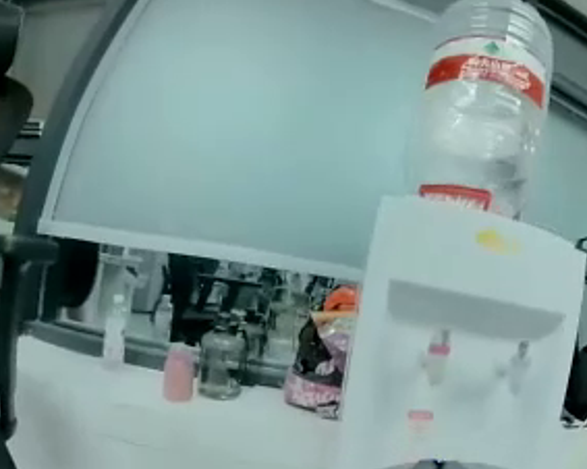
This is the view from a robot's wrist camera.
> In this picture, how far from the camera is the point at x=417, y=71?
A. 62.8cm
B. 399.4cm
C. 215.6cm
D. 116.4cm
D
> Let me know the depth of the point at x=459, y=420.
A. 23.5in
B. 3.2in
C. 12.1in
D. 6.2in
C
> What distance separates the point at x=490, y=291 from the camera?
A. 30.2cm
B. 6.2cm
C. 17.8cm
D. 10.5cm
A
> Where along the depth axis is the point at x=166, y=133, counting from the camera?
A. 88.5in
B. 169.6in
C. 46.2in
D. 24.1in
C
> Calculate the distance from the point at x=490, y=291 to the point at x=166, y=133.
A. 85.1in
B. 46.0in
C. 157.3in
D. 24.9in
B
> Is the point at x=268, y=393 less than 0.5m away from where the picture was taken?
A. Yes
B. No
B
